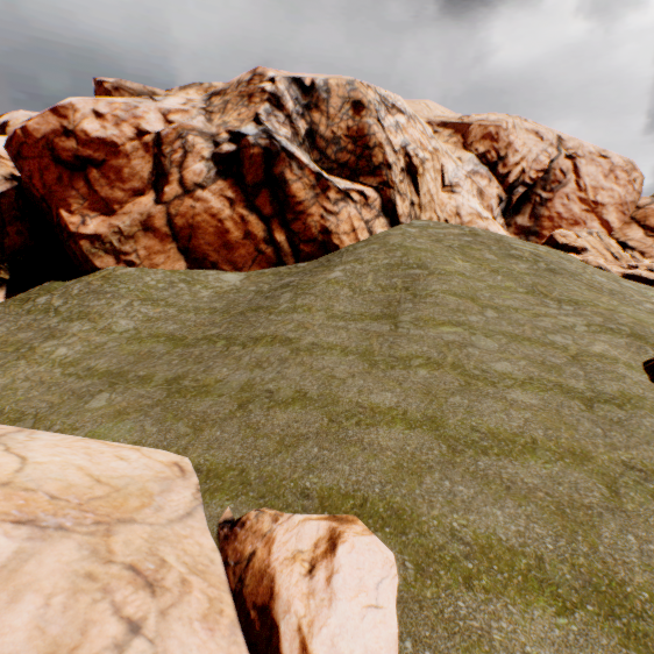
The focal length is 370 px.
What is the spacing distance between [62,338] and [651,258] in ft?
189

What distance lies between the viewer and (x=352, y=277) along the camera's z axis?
66.6ft

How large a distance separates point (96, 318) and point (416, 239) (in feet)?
64.8

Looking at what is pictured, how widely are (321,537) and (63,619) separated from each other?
3451 mm

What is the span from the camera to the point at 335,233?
26955mm

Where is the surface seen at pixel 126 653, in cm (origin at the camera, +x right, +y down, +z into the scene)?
(-240, 392, 441)

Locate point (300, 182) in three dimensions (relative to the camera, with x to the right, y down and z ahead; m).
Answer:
(-1.70, -9.71, 25.71)

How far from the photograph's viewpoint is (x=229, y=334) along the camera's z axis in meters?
16.2

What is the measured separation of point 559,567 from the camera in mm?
5516

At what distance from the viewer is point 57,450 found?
7.63 meters

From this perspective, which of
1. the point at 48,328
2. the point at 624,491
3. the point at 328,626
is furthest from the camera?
the point at 48,328

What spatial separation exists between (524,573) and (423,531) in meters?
1.62

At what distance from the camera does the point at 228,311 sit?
65.1 feet

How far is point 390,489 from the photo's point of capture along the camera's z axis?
23.6 ft

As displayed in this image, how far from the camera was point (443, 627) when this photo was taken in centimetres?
479

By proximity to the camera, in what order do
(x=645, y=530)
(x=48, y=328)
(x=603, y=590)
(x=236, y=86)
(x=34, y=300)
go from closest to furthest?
(x=603, y=590) < (x=645, y=530) < (x=48, y=328) < (x=34, y=300) < (x=236, y=86)

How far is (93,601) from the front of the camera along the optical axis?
4.90m

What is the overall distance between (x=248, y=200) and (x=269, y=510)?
2253 cm

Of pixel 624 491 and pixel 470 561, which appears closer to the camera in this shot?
pixel 470 561

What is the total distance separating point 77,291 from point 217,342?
41.2ft

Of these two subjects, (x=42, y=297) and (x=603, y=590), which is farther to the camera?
(x=42, y=297)

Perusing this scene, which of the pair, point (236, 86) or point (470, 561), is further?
point (236, 86)

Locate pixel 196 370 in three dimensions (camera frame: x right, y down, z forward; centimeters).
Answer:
(-471, 161, 1369)
